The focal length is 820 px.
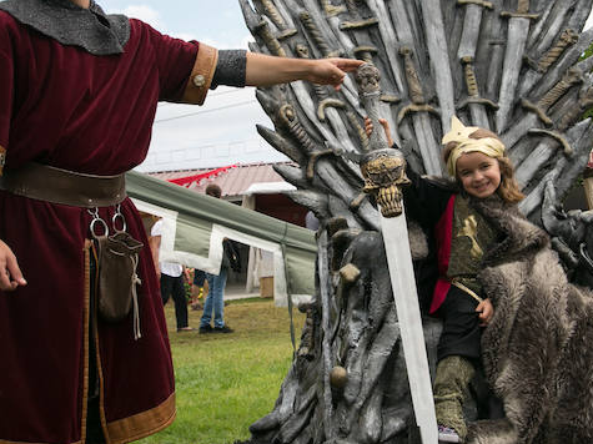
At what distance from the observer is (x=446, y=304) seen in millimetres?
2663

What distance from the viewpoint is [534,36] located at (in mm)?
3506

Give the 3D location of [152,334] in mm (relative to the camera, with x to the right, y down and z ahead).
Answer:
(-368, 290, 2192)

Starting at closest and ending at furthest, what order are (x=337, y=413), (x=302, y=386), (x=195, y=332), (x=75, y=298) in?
1. (x=75, y=298)
2. (x=337, y=413)
3. (x=302, y=386)
4. (x=195, y=332)

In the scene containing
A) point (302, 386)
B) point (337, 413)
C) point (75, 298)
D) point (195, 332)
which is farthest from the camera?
point (195, 332)

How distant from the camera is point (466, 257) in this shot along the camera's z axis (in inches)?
106

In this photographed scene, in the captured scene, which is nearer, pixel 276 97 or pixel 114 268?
pixel 114 268

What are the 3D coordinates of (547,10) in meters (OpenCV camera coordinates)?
(1.12, -0.95, 3.55)

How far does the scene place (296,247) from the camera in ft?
17.2

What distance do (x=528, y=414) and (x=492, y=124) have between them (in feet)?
4.60

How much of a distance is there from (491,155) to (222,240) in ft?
8.12

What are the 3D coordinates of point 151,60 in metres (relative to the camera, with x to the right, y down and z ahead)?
(-0.39, -0.44, 2.23)

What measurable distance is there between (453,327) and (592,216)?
2.19 feet

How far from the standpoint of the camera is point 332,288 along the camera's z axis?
2912mm

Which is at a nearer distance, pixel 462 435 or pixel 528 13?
pixel 462 435

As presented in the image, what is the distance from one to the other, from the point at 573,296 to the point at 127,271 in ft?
4.37

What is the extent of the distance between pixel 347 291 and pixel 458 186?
0.53 metres

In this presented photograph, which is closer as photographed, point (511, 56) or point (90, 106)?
point (90, 106)

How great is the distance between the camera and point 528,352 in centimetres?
240

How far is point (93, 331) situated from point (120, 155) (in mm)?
437

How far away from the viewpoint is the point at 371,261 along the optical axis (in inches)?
106

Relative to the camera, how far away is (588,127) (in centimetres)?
320

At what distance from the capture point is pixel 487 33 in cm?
357
